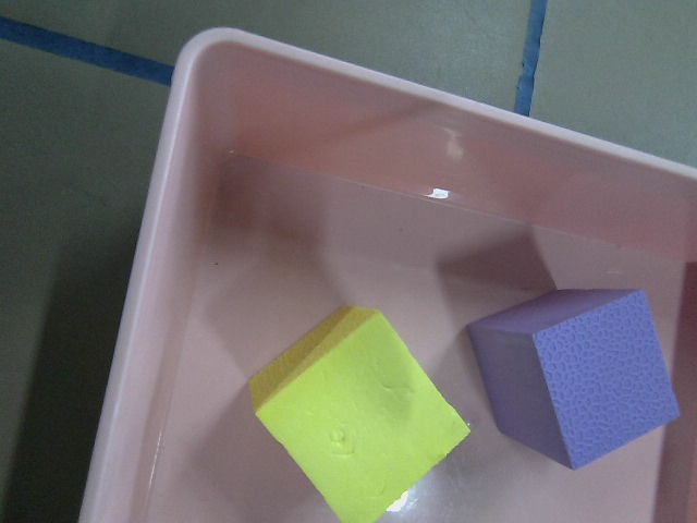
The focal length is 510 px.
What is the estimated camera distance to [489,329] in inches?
9.76

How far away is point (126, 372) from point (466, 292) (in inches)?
7.16

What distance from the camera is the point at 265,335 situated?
24.7 centimetres

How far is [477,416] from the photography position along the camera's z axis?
271 mm

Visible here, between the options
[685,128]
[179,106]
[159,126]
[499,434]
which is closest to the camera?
[179,106]

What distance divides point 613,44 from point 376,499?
0.29 meters

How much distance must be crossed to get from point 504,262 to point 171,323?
0.576ft

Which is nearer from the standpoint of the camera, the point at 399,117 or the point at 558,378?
the point at 399,117

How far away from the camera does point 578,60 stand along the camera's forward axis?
0.975 feet

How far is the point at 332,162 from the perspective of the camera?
0.24 m

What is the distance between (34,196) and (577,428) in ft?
0.85

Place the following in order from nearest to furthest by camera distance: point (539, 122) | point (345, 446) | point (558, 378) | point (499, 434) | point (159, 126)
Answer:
point (539, 122), point (345, 446), point (558, 378), point (159, 126), point (499, 434)

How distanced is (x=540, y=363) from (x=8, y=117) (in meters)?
0.26

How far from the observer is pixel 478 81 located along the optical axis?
0.28 m

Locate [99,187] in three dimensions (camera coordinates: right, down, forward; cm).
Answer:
(-11.4, -3.5, 23.2)

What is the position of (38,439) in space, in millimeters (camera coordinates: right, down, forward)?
(-137, 77, 222)

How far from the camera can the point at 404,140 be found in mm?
197

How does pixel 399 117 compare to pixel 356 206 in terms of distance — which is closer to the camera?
pixel 399 117

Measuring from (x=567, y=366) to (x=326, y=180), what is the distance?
142 mm

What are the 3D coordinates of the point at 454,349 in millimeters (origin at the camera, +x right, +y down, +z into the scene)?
(56, 45, 269)

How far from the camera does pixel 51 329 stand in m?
0.23

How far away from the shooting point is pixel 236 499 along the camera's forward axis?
0.791 feet

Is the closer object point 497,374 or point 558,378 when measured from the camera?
point 558,378
